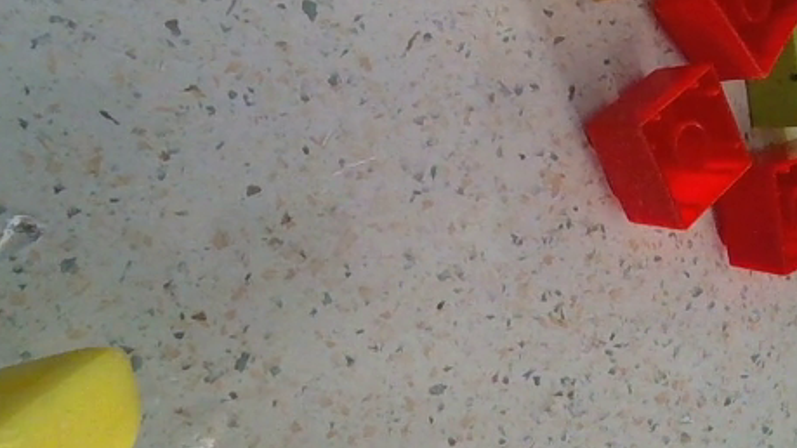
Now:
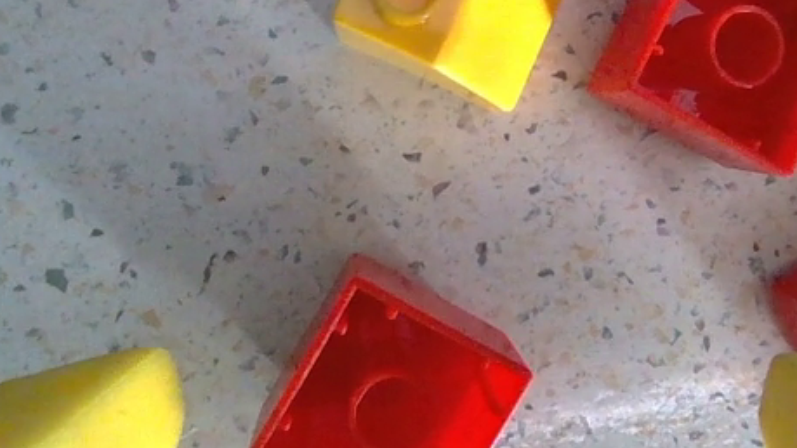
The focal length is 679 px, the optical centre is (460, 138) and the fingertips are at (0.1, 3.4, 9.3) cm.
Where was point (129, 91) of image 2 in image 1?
out of view
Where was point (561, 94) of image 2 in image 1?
[631, 7]
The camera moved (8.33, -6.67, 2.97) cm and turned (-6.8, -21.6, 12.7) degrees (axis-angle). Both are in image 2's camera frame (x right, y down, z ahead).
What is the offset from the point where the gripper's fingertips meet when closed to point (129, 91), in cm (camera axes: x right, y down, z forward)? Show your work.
Same point in image 1: out of view, so can't triangulate
Estimated depth ≈ 11.4 cm
Right of the camera = (x − centre x) × depth ÷ focal length = (129 − 460) × 11.4 ÷ 679 = -5.6 cm
Down from the camera = (y − centre y) × depth ÷ focal length = (91 − 138) × 11.4 ÷ 679 = -0.8 cm
From the fingertips = (right, down, depth) − fingertips = (-5.6, -0.8, 11.4) − (0.1, 3.4, 9.3) = (-5.7, -4.2, 2.1) cm
Is that point where the fingertips would close? no
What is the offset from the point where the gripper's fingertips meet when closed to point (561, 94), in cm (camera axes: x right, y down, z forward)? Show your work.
Same point in image 1: (631, 7)
Lens distortion: small
Without the rotation = (631, 7) rotated by (6.8, 21.6, -12.7) degrees = (905, -188)
Disparity in x = 905 − 561 = 344 px
Pixels from centre = 905 − 460 = 445 px
Depth = (focal length × move right − pixels from centre × move ahead) ÷ disparity = (679 × 8.33 − 445 × 2.97) ÷ 344 = (5656.07 − 1321.65) ÷ 344 = 4334.42 ÷ 344 = 12.6 cm
Right of the camera = (x − centre x) × depth ÷ focal length = (561 − 460) × 12.6 ÷ 679 = 1.9 cm
Down from the camera = (y − centre y) × depth ÷ focal length = (94 − 138) × 12.6 ÷ 679 = -0.8 cm
From the fingertips = (right, down, depth) − fingertips = (1.9, -0.8, 12.6) − (0.1, 3.4, 9.3) = (1.8, -4.2, 3.3) cm
Is that point where the fingertips would close? no
